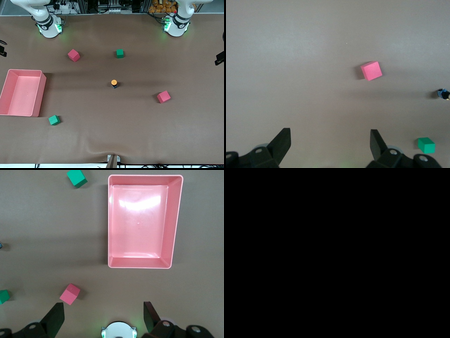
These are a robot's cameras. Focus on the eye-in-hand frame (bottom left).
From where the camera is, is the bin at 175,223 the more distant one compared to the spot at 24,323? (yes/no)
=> No
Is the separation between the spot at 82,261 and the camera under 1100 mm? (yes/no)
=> Yes
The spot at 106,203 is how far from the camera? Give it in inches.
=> Around 21.5 in
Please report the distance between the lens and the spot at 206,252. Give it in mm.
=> Around 592 mm
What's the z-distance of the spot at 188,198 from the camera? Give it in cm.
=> Around 53.1 cm
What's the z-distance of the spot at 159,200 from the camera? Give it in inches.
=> Around 21.1 in
